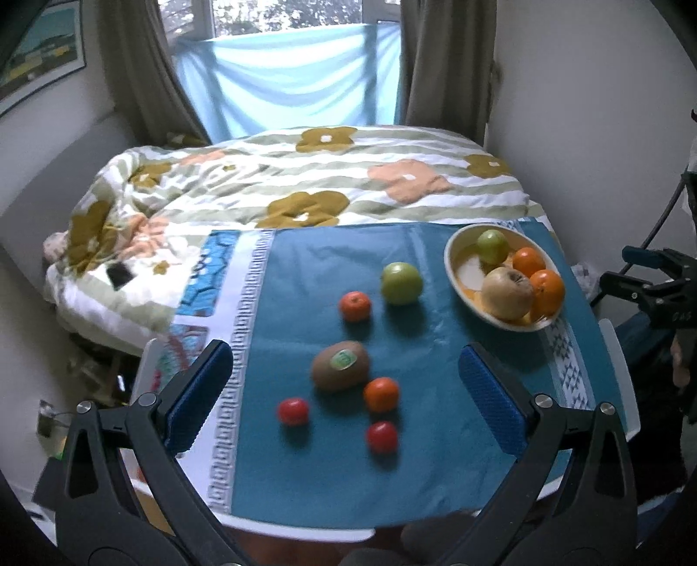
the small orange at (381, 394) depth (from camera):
23.7 cm
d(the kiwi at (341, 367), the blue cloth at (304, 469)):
11.8 cm
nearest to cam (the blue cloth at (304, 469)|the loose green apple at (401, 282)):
the blue cloth
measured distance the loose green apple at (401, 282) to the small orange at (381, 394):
13.2 cm
